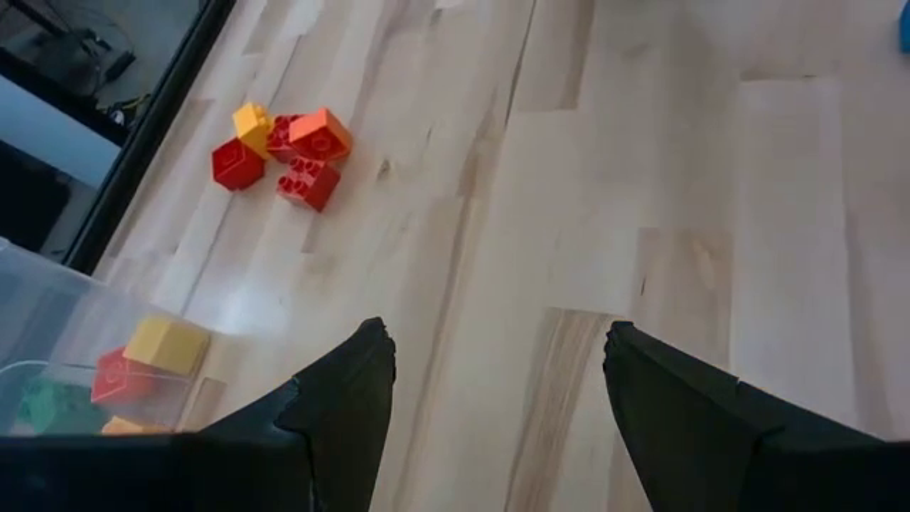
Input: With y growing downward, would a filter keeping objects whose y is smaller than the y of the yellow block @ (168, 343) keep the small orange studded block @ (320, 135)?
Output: yes
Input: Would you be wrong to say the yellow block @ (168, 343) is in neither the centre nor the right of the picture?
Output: no
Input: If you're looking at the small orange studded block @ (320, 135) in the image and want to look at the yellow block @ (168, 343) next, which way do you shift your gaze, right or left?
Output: left
